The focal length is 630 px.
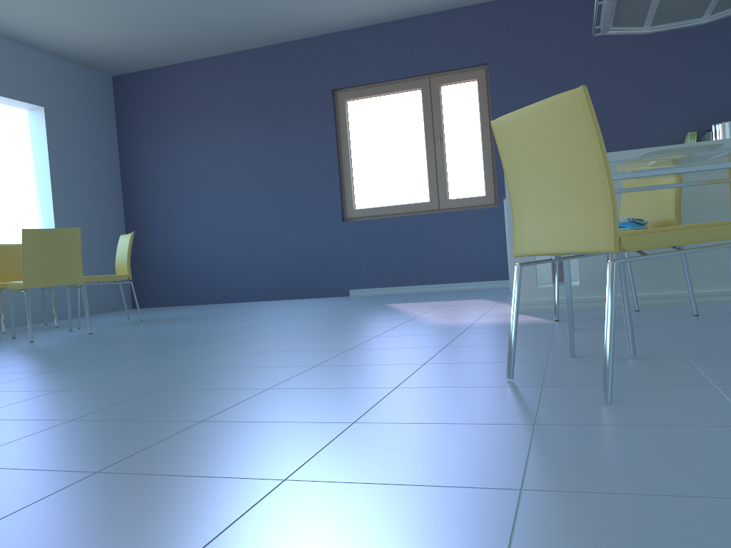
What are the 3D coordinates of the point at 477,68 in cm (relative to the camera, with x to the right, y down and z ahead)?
(100, -184, 564)

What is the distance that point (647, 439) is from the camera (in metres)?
1.13

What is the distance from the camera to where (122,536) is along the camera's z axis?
886mm

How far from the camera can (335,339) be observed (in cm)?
289

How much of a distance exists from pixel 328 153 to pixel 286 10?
1.32 meters

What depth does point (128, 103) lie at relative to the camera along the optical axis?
672cm

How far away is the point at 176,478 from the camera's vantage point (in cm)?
112

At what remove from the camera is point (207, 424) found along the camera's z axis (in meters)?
1.49

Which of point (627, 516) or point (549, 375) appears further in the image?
point (549, 375)

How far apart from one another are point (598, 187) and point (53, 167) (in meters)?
5.73

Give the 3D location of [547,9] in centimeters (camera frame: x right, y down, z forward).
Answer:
(154, -224, 537)

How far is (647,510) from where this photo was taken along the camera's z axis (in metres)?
0.84

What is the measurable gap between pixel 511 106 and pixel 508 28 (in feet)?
2.19

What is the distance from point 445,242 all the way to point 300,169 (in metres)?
1.60

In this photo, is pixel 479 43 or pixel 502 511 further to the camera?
pixel 479 43

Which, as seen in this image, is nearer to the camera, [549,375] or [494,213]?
[549,375]

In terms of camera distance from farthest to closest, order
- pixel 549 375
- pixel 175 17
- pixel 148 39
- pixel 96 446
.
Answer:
pixel 148 39 → pixel 175 17 → pixel 549 375 → pixel 96 446

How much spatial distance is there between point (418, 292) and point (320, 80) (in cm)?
222

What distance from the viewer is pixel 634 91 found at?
17.0 ft

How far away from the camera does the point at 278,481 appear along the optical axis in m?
1.06

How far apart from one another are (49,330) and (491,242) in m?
3.65

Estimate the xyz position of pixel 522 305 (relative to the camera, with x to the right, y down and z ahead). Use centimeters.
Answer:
(84, 17, 340)

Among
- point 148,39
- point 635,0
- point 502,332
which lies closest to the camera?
point 502,332
